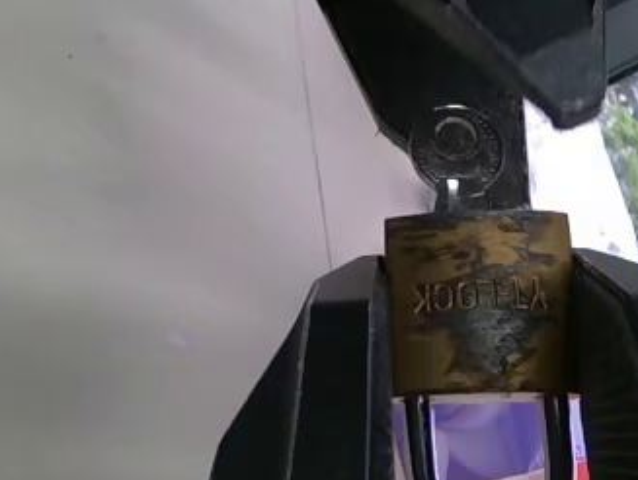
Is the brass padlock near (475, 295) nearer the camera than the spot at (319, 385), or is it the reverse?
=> It's the spot at (319, 385).
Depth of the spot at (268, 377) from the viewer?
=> Around 7.4 cm.
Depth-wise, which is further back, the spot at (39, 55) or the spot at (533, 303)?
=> Looks like the spot at (39, 55).
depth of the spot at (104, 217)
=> Close to 25.2 cm.
